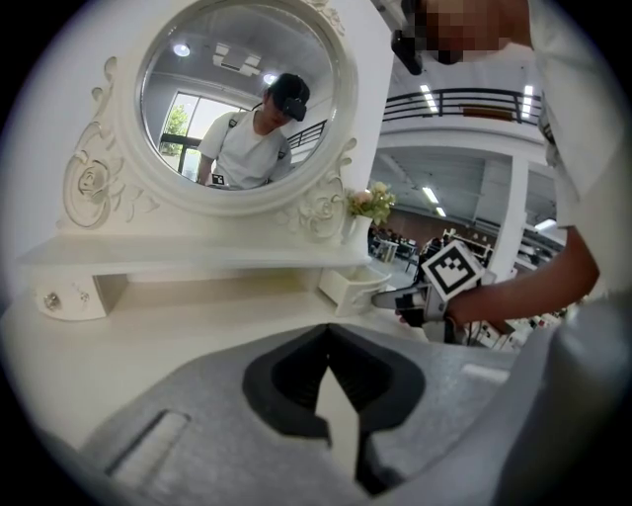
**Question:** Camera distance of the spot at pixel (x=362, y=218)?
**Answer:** I'd estimate 18.8 in.

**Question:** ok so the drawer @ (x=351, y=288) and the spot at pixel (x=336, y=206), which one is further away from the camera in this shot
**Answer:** The spot at pixel (x=336, y=206) is further away.

